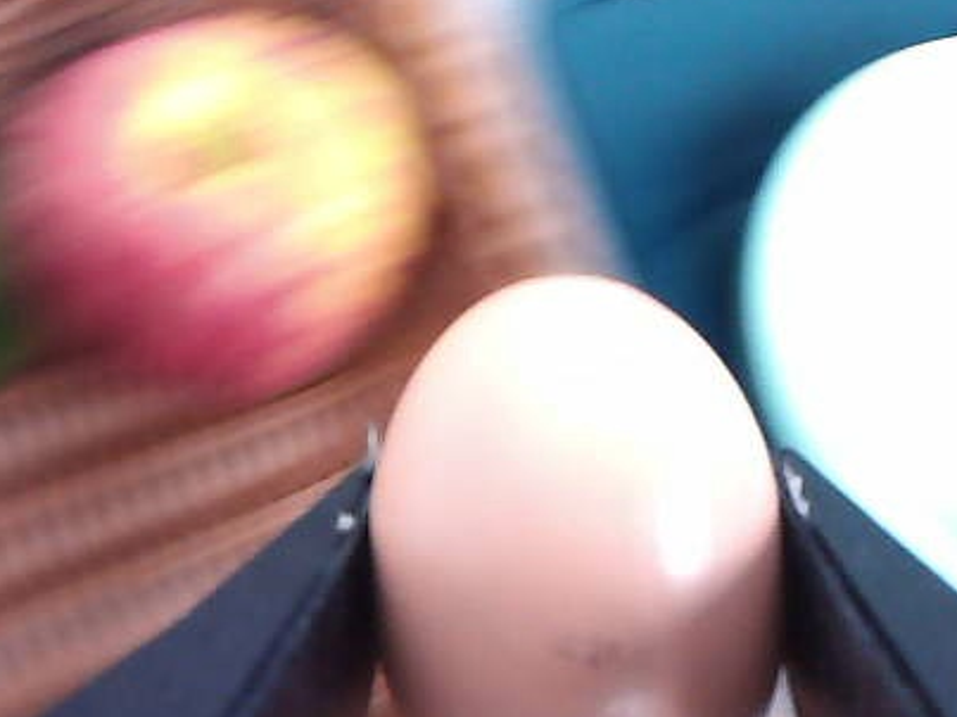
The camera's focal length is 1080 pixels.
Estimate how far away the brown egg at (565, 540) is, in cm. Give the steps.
Actual size ≈ 4.0 cm
Endpoints: (374, 540), (777, 540)
Apparent size = 777 - 374 = 403 px
Depth = focal length × actual size / apparent size = 1080 × 4.0 / 403 = 10.7 cm
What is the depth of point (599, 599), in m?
0.097
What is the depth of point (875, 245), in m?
0.295
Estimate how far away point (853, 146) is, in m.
0.262
